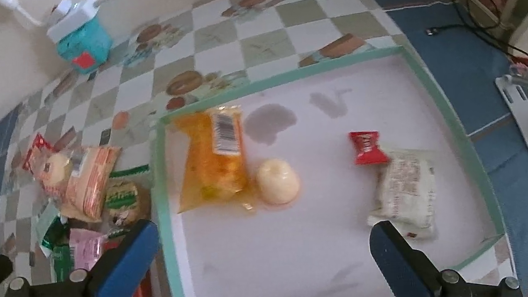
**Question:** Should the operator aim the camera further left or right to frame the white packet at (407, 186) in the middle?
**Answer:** right

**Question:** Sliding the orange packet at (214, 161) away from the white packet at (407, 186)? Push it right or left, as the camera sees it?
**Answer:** left

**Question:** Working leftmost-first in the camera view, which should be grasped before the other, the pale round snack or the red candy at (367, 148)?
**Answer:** the pale round snack

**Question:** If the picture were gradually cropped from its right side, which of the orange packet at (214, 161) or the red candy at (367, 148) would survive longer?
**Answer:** the orange packet

